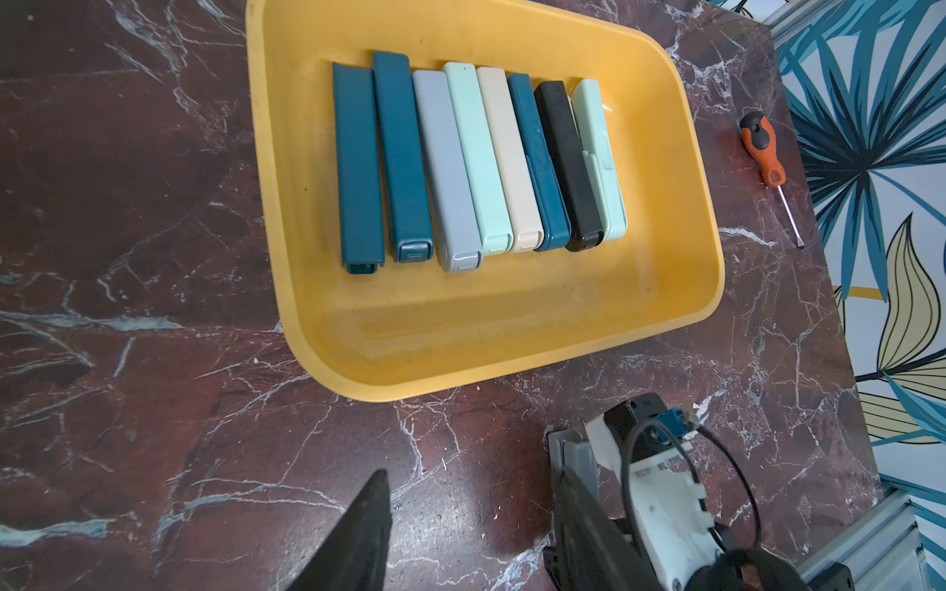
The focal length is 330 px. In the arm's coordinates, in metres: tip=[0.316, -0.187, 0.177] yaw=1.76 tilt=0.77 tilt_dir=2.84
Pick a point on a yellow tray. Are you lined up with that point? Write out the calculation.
Yellow tray: at (405, 331)
Spot straight below the gripper: (380, 410)
Gap right in the picture ≈ 0.014 m
Gap up in the picture ≈ 0.053 m
Picture right, in the arm's axes = (cos(yaw), sin(yaw)) = (cos(1.76), sin(1.76)) = (-0.188, 0.982)
Picture up, in the arm's axes = (-sin(yaw), cos(yaw)) = (-0.982, -0.188)
Move = gap right × picture right + gap up × picture up = 0.014 × (-0.188, 0.982) + 0.053 × (-0.982, -0.188) = (-0.055, 0.004) m
Goal = tip + move = (0.316, -0.187) + (-0.055, 0.004) = (0.261, -0.183) m
Distance to move = √((-0.055)² + 0.004²) = 0.055 m
Lined up (within 0.02 m)? 0.055 ≥ 0.02, so no
